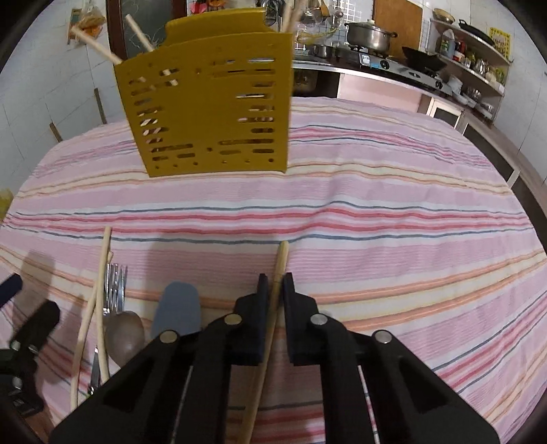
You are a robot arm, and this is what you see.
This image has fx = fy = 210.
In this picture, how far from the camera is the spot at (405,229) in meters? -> In this image, the depth of the spot at (405,229) is roughly 0.150 m.
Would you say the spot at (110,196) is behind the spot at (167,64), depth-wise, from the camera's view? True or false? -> true
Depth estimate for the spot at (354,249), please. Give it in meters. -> The camera sees the spot at (354,249) at a depth of 0.140 m.
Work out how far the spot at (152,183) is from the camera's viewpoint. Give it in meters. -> The distance between the camera and the spot at (152,183) comes out to 0.186 m.
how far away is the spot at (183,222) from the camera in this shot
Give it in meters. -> Along the camera's viewing axis, the spot at (183,222) is 0.154 m out.
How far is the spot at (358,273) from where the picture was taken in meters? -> The spot at (358,273) sits 0.129 m from the camera.
